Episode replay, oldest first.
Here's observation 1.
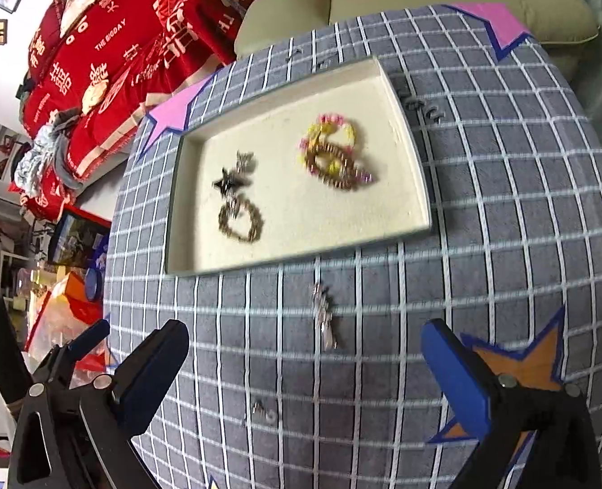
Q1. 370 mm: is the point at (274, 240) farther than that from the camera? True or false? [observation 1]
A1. false

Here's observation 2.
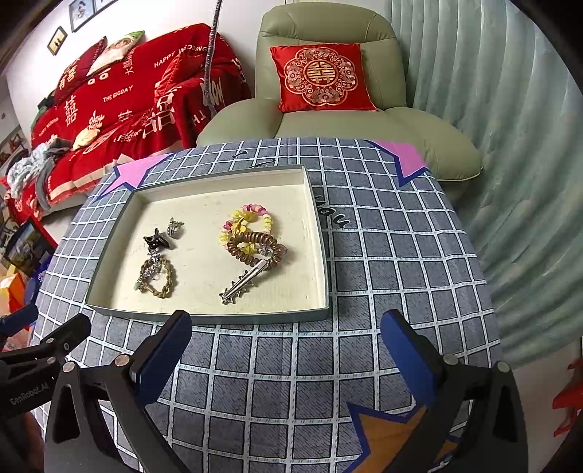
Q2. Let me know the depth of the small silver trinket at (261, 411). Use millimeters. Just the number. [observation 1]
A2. 249

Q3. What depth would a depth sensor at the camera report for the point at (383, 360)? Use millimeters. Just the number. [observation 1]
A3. 214

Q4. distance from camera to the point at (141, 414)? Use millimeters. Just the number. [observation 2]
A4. 39

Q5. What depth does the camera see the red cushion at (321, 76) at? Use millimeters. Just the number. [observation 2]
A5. 708

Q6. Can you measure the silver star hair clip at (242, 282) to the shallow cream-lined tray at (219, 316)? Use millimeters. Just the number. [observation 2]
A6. 53

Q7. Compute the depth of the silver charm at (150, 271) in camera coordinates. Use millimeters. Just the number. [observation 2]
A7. 246

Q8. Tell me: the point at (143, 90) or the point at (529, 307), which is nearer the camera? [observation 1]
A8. point at (529, 307)

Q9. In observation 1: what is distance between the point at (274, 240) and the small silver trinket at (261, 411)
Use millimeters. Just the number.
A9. 182

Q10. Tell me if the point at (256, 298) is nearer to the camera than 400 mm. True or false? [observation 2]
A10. true

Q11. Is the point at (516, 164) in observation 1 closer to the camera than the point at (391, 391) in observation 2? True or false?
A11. false

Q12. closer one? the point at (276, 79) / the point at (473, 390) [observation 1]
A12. point at (473, 390)

